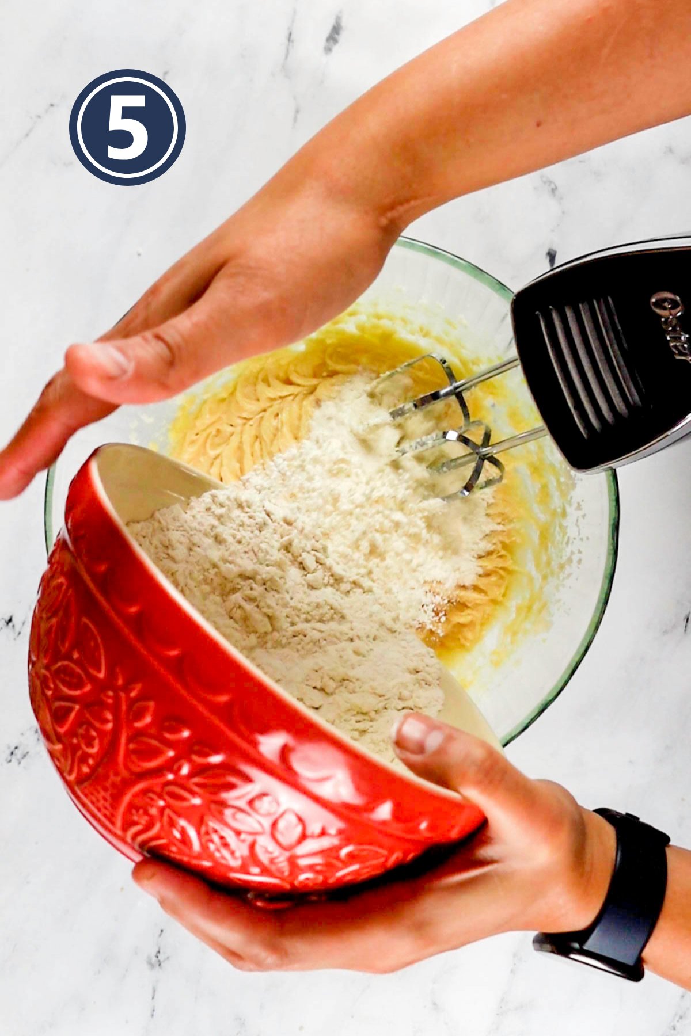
Say the depth of the spot at pixel (401, 420). [millimeters]
=> 683 millimeters.
Determine whether the glass mixing bowl at pixel (579, 516) or the red ceramic bowl at pixel (200, 719) is closer to the camera.
=> The red ceramic bowl.
Out of the spot at pixel (530, 103) and the spot at pixel (282, 30), which one is the farther away?
=> The spot at pixel (282, 30).
Can you tell how far the black wristwatch is from the camera in millimeters?
=> 592 millimeters.
what depth is the glass bowl rim at
[millimeters]
=> 656 millimeters.
